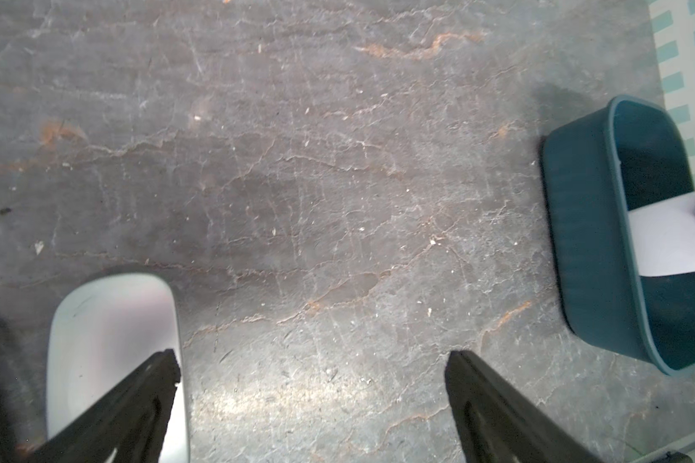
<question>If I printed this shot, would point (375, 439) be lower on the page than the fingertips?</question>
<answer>Yes.</answer>
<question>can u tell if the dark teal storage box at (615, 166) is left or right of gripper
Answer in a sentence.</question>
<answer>Measured against the claw, the dark teal storage box at (615, 166) lies right.</answer>
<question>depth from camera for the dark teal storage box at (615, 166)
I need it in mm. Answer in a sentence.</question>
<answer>The camera is separated from the dark teal storage box at (615, 166) by 249 mm.</answer>
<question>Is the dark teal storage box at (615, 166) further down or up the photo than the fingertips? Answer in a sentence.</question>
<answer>In the photo, the dark teal storage box at (615, 166) appears further up.</answer>
